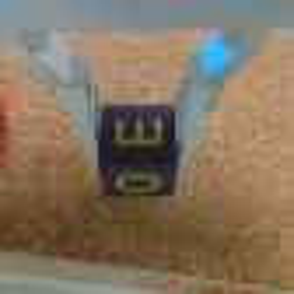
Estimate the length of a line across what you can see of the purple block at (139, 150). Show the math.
Actual span ≈ 3.8 cm
Edges: (99, 150), (176, 150)
Span in pixels = 176 − 99 = 77 px
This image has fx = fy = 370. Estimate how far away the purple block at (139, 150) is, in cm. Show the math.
Depth = focal length × actual span ÷ span in pixels = 370 × 3.8 ÷ 77 = 18.3 cm
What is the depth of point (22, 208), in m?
0.206
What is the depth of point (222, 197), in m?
0.237
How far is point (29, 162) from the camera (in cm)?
22.2
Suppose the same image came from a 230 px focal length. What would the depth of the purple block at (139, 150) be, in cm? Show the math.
Depth = focal length × actual span ÷ span in pixels = 230 × 3.8 ÷ 77 = 11.4 cm
